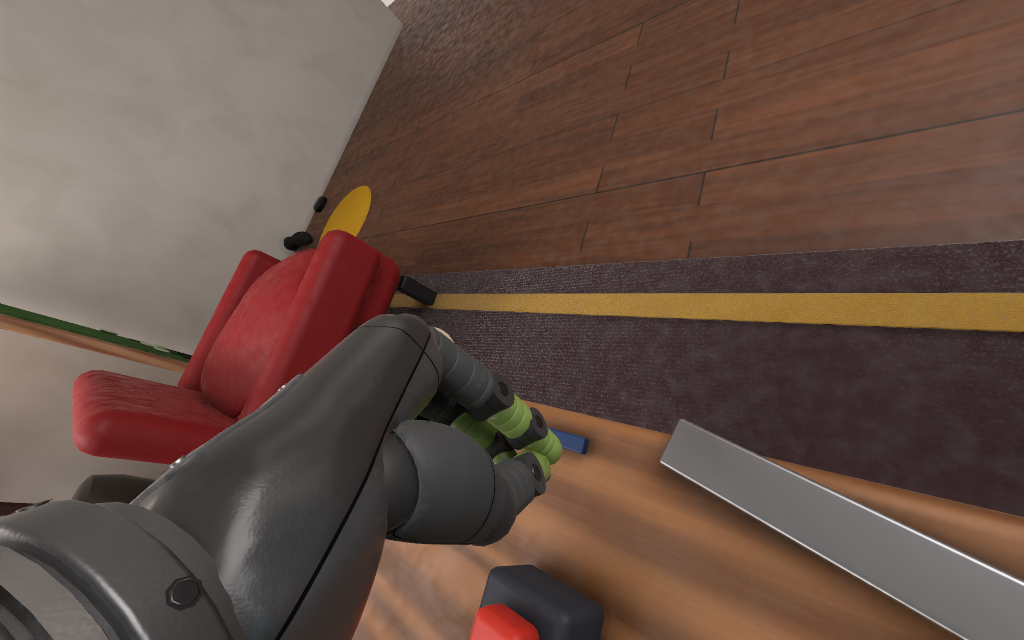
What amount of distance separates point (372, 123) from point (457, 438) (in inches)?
170.75

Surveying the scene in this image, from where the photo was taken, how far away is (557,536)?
0.362 metres

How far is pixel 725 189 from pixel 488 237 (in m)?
1.036

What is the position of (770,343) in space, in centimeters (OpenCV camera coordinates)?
(63.9, 5.8, 100.4)

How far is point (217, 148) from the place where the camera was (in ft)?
10.817

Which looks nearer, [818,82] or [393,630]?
[393,630]

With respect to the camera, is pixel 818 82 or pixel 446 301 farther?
pixel 446 301

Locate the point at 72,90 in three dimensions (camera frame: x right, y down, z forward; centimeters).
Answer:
(-292.6, -152.8, 270.7)

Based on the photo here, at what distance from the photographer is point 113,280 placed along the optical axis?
2888 mm

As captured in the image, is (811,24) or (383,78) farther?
(383,78)

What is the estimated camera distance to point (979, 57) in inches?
38.41

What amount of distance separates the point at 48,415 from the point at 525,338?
3376 mm

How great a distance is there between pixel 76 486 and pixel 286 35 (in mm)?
3906

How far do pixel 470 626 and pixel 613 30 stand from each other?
2.366 metres

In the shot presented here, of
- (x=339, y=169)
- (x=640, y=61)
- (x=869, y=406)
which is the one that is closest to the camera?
(x=869, y=406)

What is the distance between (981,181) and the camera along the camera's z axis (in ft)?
2.904

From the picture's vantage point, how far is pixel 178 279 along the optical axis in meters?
3.152

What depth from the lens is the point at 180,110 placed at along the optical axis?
10.227 ft

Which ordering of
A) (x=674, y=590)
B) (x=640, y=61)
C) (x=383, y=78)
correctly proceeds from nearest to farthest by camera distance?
(x=674, y=590) < (x=640, y=61) < (x=383, y=78)

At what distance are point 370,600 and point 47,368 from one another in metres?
3.641

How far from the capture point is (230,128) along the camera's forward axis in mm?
3355

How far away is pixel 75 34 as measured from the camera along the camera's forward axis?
106.52 inches

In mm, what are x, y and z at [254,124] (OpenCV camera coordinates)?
(-2204, -1673, 3479)
